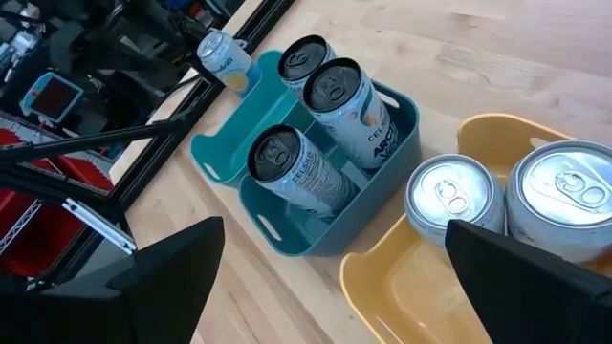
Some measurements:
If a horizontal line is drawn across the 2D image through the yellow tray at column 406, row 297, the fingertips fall above it.
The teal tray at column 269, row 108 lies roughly 44.5 centimetres from the fingertips.
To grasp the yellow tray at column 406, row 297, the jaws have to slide right.
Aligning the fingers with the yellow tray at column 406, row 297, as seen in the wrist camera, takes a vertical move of 16.5 centimetres down.
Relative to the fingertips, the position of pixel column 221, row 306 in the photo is lower.
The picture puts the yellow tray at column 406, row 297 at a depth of 30.4 centimetres.
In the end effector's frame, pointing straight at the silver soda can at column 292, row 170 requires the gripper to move down.
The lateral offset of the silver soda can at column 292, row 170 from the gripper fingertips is 2.2 centimetres left.
